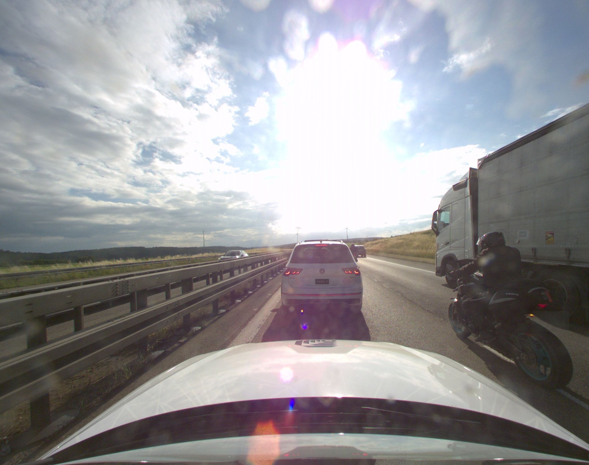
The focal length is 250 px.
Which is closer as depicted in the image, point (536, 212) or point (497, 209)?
point (536, 212)

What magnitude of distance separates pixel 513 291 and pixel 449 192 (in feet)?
24.6

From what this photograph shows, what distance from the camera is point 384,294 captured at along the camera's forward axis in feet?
24.6

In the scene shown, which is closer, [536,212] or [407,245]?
[536,212]

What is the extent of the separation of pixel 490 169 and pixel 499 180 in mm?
489

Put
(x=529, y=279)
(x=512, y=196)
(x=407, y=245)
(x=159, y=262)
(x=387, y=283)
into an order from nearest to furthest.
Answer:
(x=529, y=279) < (x=512, y=196) < (x=387, y=283) < (x=159, y=262) < (x=407, y=245)

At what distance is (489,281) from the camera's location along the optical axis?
290 cm

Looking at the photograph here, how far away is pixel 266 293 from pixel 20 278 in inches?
620

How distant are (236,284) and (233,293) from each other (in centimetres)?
101

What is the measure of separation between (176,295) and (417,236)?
6185 cm

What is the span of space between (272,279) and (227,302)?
15.7ft

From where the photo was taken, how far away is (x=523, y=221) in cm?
538

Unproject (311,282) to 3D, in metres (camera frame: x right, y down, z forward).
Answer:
(0.37, 1.04, 5.20)

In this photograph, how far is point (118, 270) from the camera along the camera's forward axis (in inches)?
843

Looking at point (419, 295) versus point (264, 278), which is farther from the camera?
point (264, 278)

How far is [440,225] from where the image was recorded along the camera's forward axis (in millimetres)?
9291

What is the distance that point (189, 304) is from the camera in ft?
14.6

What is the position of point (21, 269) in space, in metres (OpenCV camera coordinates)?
(-15.34, 2.14, 15.38)

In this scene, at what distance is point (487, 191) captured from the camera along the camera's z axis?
6.63 meters

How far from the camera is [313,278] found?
508 cm

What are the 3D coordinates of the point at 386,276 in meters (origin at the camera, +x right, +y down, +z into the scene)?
(4.36, 2.10, 11.58)

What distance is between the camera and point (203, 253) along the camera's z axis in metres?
39.9

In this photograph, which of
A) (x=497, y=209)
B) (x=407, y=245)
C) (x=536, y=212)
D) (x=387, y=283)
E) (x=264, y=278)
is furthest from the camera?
(x=407, y=245)
